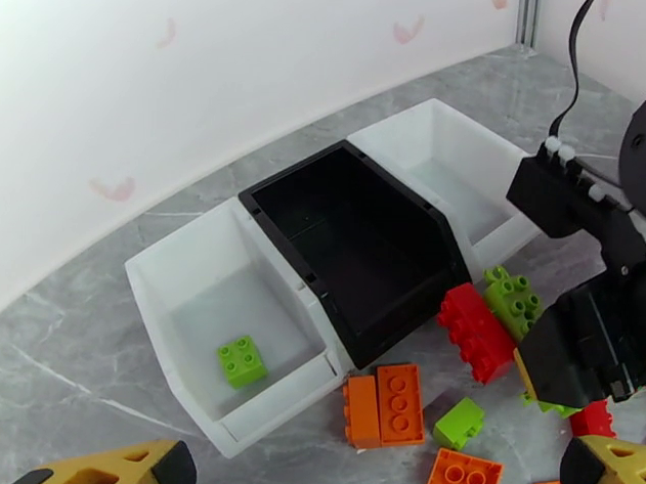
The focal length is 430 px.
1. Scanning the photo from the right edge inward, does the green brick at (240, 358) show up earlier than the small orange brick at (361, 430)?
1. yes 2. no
2
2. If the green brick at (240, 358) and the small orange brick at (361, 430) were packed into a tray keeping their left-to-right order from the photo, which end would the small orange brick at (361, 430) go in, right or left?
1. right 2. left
1
